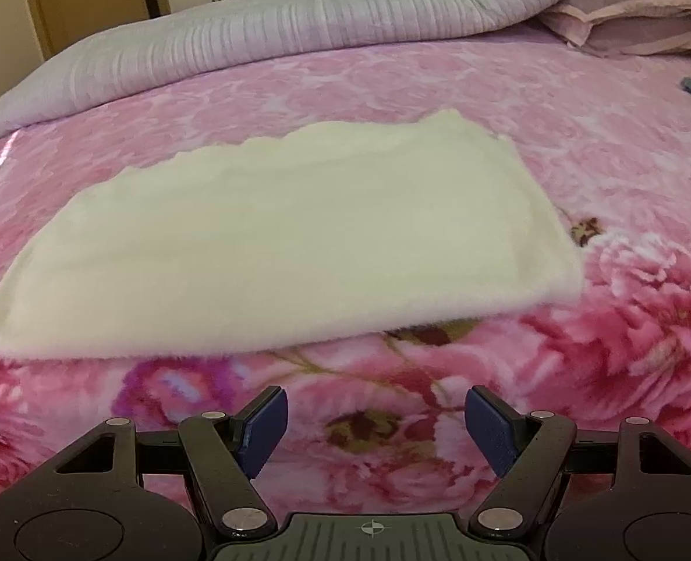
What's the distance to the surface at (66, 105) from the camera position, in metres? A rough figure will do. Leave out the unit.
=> 0.84
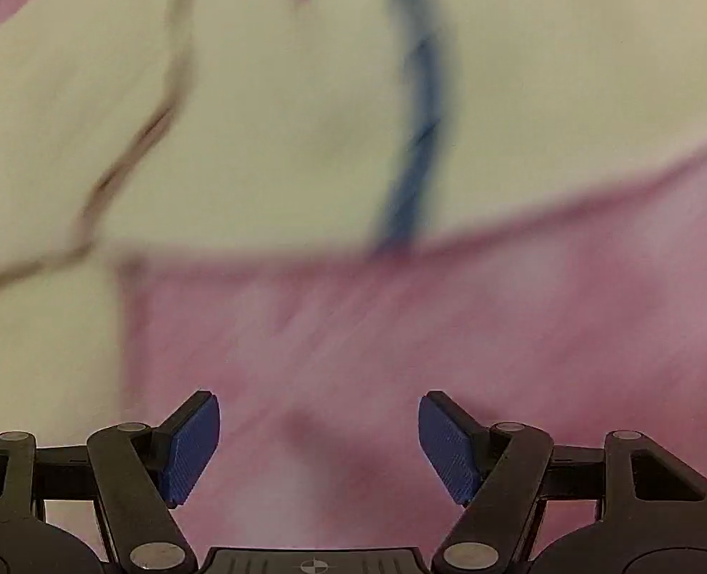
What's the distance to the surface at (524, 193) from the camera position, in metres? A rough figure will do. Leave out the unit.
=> 0.16
